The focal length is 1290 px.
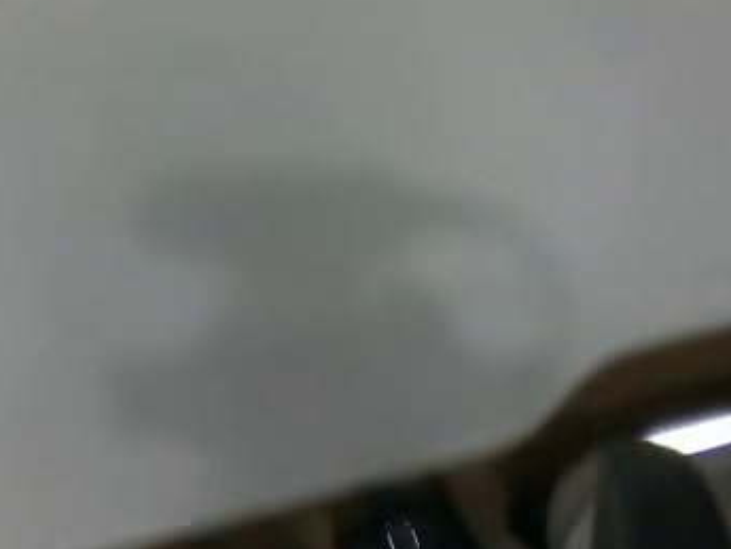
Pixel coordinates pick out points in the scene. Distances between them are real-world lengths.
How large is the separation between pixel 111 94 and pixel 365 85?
0.102m

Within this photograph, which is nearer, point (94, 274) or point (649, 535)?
point (649, 535)

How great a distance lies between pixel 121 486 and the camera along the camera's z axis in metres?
0.530

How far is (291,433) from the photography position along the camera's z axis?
1.731 feet

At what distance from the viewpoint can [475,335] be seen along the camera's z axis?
0.523 meters

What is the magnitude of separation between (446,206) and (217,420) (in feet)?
0.417

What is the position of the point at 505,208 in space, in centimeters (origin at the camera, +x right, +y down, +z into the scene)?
(5.6, -2.6, 51.8)

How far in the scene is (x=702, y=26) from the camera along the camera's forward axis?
20.12 inches

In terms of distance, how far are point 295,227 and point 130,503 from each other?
0.431 feet

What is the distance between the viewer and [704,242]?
1.699 feet

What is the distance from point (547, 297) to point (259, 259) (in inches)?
4.59

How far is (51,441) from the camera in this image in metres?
0.529

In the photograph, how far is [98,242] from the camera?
522mm

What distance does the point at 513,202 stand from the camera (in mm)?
518

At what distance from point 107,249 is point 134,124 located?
0.170 feet

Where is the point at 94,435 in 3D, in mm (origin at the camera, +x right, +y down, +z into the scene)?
(-110, 66, 529)

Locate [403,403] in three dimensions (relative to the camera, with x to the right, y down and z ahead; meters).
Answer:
(0.015, 0.052, 0.526)

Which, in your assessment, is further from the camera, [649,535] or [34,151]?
[34,151]

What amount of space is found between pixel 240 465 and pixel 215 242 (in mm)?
91

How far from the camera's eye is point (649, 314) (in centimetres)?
52.1

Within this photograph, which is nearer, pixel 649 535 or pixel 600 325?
pixel 649 535
